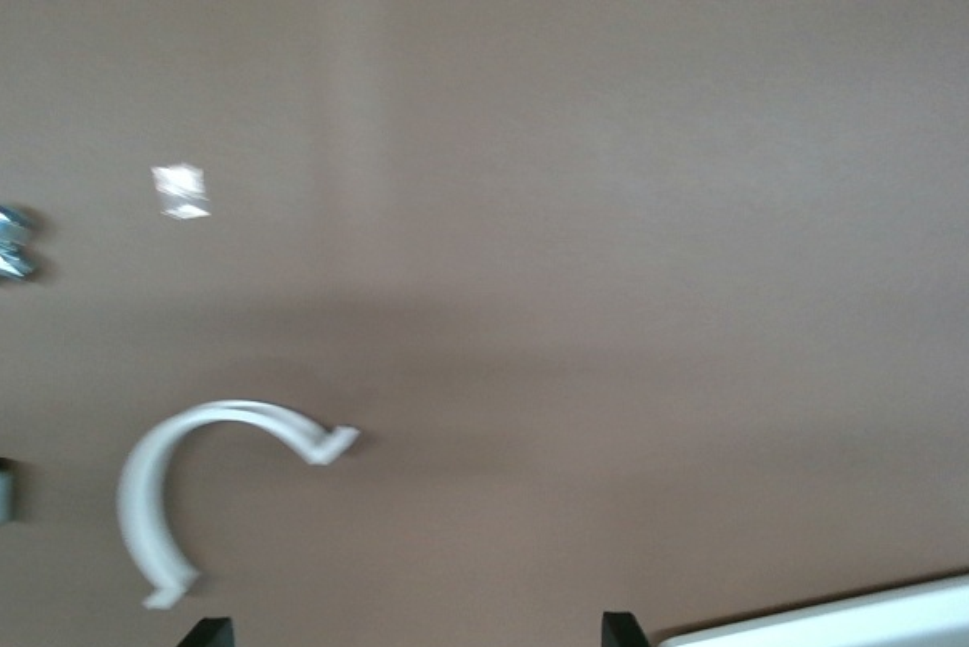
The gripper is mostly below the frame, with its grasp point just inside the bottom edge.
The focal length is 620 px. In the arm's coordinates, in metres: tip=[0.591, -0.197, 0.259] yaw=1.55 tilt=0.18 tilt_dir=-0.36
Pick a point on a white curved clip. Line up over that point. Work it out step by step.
White curved clip: at (151, 545)
Where the gripper would land: (469, 381)
Gap right in the picture: about -0.235 m
Gap up in the picture: about -0.119 m
Picture right, in the arm's axes = (cos(yaw), sin(yaw)) = (cos(1.55), sin(1.55)) = (0.021, 1.000)
Picture up, in the arm's axes = (-sin(yaw), cos(yaw)) = (-1.000, 0.021)
Move = gap right * picture right + gap up * picture up = -0.235 * (0.021, 1.000) + (-0.119) * (-1.000, 0.021) = (0.114, -0.237) m
New position = tip + move = (0.591, -0.197) + (0.114, -0.237) = (0.705, -0.434) m
Distance to move = sqrt(0.114^2 + (-0.237)^2) = 0.263 m
Lined up to begin with (within 0.02 m)? 0.263 >= 0.02, so no
